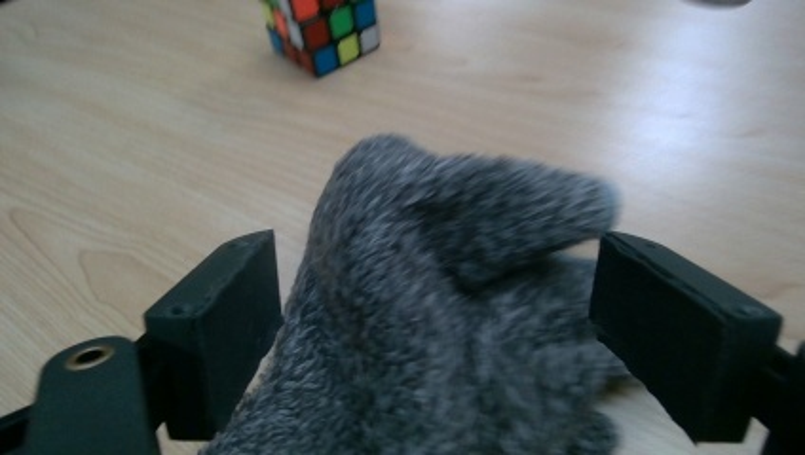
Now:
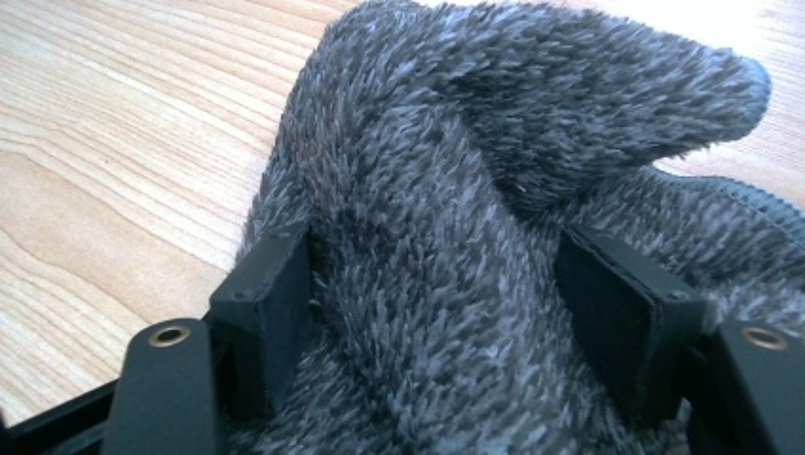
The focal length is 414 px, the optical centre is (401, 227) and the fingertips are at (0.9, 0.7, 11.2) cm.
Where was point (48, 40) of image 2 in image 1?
[140, 166]
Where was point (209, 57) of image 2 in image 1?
[255, 173]
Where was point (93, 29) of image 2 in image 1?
[170, 154]
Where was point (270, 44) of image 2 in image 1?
[297, 161]
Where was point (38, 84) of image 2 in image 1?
[136, 200]
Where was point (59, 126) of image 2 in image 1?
[152, 232]
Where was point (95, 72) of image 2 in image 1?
[174, 189]
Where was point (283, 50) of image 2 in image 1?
[307, 165]
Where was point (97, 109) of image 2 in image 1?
[177, 218]
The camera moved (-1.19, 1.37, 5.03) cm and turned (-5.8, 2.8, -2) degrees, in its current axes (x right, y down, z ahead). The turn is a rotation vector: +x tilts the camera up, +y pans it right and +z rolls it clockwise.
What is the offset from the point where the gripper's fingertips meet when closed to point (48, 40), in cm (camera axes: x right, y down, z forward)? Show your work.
Match in image 1: (140, 166)
Lens distortion: small
With the camera's turn undone = (140, 166) rotated by (5.8, -2.8, 2) degrees = (108, 110)
Disparity in y = 110 - 40 = 70 px
Pixels from centre = 110 - 227 = -117 px
Depth = (focal length × move down - pixels from centre × move ahead) / disparity = (414 × 1.37 - (-117) × 5.03) / 70 = (567.18 - (-588.51)) / 70 = 1155.69 / 70 = 16.5 cm
Right of the camera ≈ -14.2 cm
Down from the camera ≈ -7.6 cm
Offset = (right, down, depth) - fingertips = (-14.2, -7.6, 16.5) - (0.9, 0.7, 11.2) = (-15.1, -8.3, 5.3) cm
Would the fingertips close on that exact spot? no
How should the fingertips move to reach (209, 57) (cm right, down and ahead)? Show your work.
Match in image 1: (255, 173)
Lens distortion: small
With the camera's turn undone = (255, 173) rotated by (5.8, -2.8, 2) degrees = (232, 123)
Disparity in y = 123 - 57 = 66 px
Pixels from centre = 123 - 227 = -104 px
Depth = (focal length × move down - pixels from centre × move ahead) / disparity = (414 × 1.37 - (-104) × 5.03) / 66 = (567.18 - (-523.12)) / 66 = 1090.3 / 66 = 16.5 cm
Right of the camera = (x - centre x) × depth / focal length = (209 - 401) × 16.5 / 414 = -7.7 cm
Down from the camera = (y - centre y) × depth / focal length = (57 - 227) × 16.5 / 414 = -6.8 cm
Offset = (right, down, depth) - fingertips = (-7.7, -6.8, 16.5) - (0.9, 0.7, 11.2) = (-8.6, -7.5, 5.3) cm
Would the fingertips close on that exact spot? no
